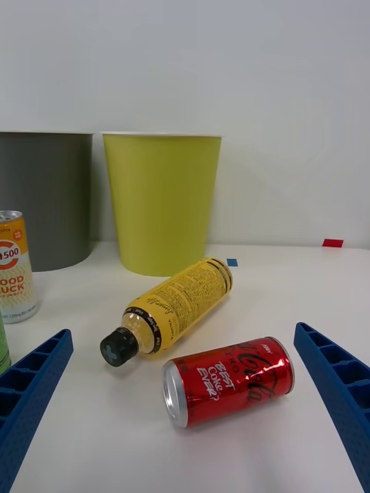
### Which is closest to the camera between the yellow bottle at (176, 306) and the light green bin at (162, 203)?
The yellow bottle.

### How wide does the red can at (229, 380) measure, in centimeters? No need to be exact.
About 5 cm.

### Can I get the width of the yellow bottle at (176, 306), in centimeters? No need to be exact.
About 6 cm.

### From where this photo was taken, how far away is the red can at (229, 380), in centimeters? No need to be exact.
About 24 cm.

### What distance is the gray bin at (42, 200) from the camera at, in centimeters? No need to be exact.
About 48 cm.

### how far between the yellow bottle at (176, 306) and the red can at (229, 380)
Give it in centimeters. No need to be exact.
About 10 cm.

